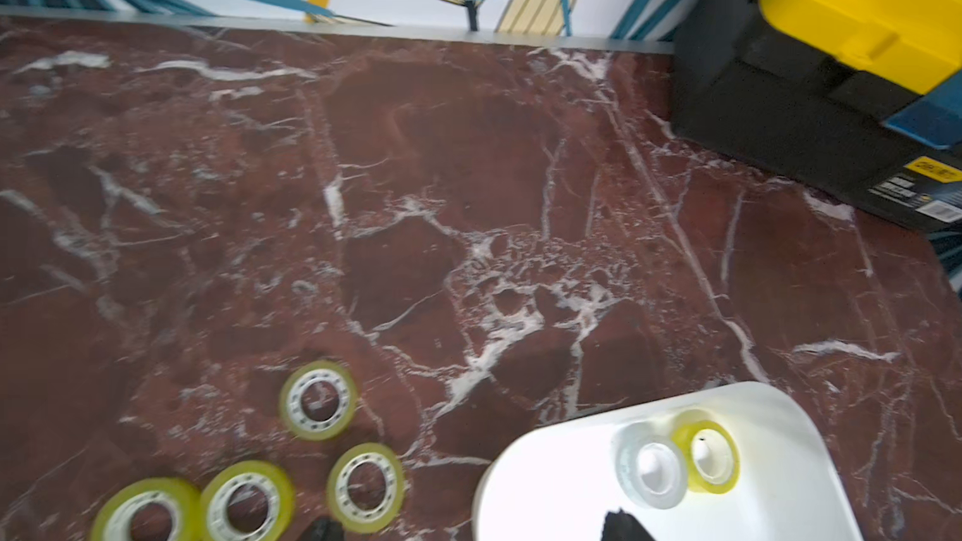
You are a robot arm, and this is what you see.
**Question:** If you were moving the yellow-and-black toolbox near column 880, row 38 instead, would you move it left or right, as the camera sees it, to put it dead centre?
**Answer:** left

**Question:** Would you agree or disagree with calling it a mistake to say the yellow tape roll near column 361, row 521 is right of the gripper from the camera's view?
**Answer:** agree

